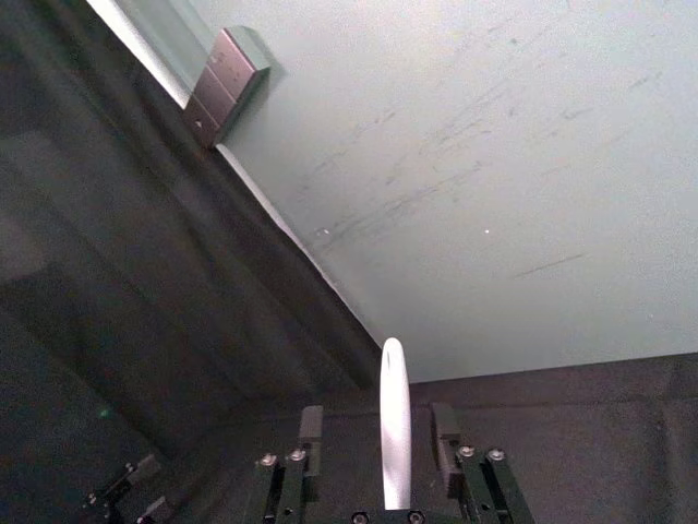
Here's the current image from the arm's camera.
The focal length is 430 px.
Is the camera more than 300mm away from the spot at (520, 43)?

yes

Is the camera more than 1800mm away from the spot at (143, 439)?

no

Is the camera more than 2000mm away from the spot at (263, 40)?

no

Is the camera more than 500mm away from the spot at (287, 39)?

yes

Is the camera more than 500mm away from the spot at (139, 495)?

yes

Is the camera more than 1000mm away from the spot at (449, 258)?

no

Please tell me the depth of the spot at (79, 452) as seen from the camera. Measure in mm.

805mm

